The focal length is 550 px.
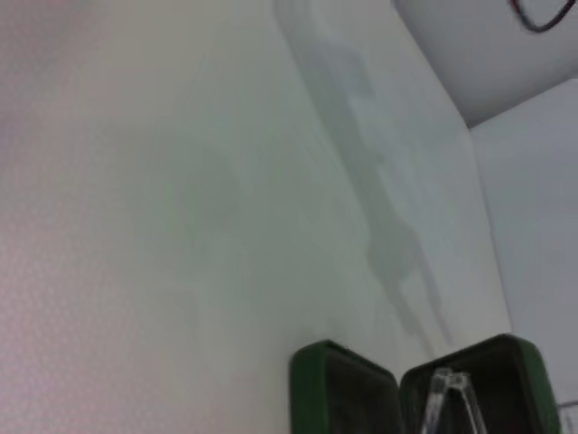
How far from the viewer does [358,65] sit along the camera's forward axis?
18.17 inches

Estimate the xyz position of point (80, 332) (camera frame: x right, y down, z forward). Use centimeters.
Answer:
(-5.9, 3.1, 15.2)

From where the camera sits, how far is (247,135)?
0.881 feet

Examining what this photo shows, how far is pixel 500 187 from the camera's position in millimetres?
626

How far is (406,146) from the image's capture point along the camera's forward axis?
1.613ft

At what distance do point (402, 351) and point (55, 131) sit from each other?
0.229 metres

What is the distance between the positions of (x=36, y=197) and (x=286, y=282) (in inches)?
4.72

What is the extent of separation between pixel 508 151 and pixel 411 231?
29.8cm

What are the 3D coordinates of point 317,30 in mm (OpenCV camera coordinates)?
(17, -141, 411)

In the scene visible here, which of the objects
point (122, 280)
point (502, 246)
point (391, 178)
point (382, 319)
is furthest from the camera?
point (502, 246)

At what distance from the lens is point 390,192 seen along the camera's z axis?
41.3 centimetres

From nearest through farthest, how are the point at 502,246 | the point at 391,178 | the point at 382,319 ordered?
the point at 382,319
the point at 391,178
the point at 502,246

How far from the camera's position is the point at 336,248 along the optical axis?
302 mm

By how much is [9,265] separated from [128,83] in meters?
0.093

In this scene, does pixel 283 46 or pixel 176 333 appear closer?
pixel 176 333

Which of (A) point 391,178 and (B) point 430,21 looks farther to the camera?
(B) point 430,21

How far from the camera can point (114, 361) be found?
0.515 feet

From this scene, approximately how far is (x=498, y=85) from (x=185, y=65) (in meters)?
0.552

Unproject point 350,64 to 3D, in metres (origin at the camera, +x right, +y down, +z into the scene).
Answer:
(0.045, -0.126, 0.447)

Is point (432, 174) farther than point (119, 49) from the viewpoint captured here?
Yes

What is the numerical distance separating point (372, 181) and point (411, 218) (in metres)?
0.055

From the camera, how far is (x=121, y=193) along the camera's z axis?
0.184 meters

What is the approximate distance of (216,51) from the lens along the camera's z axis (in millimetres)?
276
